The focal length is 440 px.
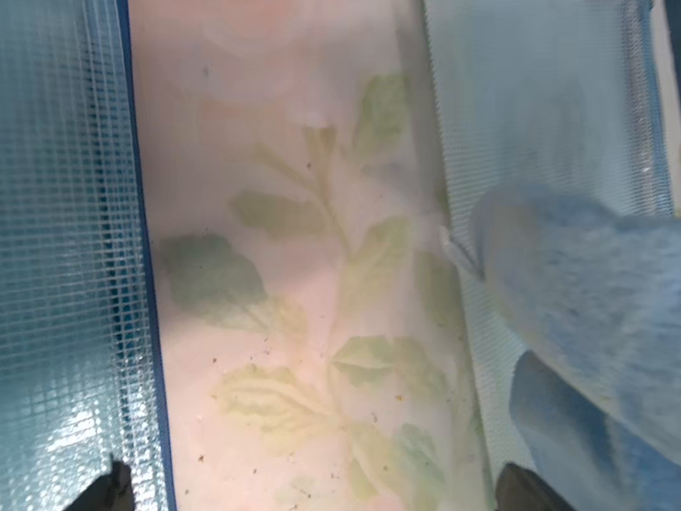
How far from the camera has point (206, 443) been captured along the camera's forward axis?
0.542 feet

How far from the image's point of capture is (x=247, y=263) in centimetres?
17.4

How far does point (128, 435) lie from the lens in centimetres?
14.8

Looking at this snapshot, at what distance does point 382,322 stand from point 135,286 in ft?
0.371

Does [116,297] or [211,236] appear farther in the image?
[211,236]

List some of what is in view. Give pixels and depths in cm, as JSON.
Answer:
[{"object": "pale bag", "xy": [529, 79], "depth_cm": 27.4}]

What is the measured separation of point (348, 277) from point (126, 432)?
104 millimetres

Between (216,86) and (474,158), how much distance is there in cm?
14.7

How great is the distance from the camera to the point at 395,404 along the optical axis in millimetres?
218

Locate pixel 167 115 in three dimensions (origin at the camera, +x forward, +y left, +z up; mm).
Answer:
(155, 64, 48)

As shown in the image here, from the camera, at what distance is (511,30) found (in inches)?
10.36

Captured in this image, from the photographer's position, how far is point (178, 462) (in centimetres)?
15.9

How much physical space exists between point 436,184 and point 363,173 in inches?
1.87

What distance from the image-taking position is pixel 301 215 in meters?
0.188

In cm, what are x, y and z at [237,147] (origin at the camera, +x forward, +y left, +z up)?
(17.1, 4.2, 4.0)

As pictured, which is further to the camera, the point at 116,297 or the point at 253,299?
the point at 253,299

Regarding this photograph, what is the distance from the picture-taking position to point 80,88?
0.452 feet
